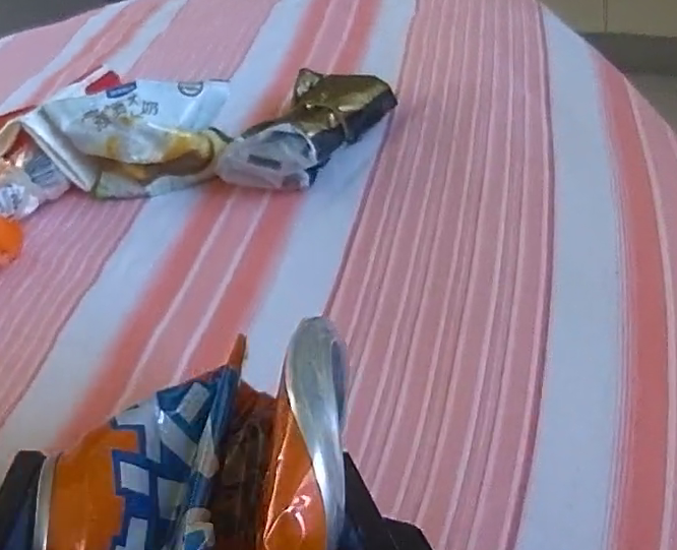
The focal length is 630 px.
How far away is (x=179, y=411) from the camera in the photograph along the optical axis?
104 mm

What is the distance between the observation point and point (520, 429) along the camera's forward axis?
0.597 feet

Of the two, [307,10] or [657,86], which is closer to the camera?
[307,10]

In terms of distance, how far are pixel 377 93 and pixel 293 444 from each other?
0.225 metres

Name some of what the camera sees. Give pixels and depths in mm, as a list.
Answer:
- crushed orange can [175, 548]: 90 mm

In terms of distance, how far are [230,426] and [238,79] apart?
28.3 centimetres

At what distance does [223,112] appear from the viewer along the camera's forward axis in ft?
1.081

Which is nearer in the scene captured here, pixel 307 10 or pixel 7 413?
pixel 7 413

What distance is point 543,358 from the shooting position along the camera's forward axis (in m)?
0.196

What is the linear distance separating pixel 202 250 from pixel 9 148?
0.126 metres

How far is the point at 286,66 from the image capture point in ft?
1.155

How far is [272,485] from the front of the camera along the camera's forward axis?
0.300 feet

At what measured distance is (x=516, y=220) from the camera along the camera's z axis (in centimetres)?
23.9

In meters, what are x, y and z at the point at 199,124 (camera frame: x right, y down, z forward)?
(-0.064, -0.072, 0.286)

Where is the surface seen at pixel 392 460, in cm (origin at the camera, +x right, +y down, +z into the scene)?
(1.8, 5.5, 18.4)

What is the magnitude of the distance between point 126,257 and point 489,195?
15.8cm

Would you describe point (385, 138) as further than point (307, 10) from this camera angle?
No

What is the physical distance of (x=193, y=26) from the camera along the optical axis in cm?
41.7
